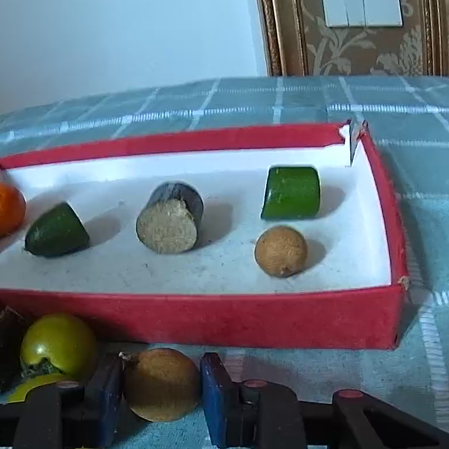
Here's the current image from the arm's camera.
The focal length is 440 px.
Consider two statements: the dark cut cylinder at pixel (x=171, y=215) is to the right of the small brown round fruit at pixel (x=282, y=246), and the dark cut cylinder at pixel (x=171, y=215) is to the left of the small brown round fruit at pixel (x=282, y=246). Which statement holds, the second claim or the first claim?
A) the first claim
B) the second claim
B

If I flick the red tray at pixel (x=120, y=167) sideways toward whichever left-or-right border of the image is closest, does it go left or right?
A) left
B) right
A

